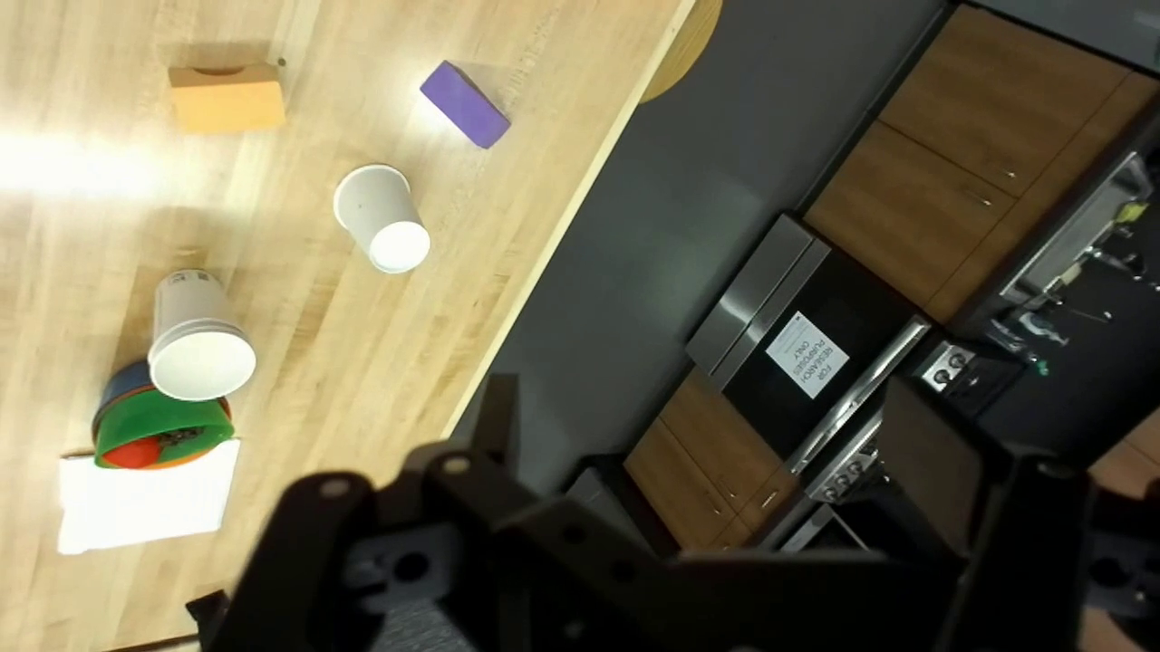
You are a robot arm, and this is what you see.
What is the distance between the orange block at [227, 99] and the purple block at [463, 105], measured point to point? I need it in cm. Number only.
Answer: 20.3
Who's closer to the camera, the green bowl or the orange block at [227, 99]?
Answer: orange block
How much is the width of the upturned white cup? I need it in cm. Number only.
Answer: 6.5
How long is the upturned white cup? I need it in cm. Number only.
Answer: 11.4
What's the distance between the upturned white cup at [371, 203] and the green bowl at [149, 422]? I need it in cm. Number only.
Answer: 29.6
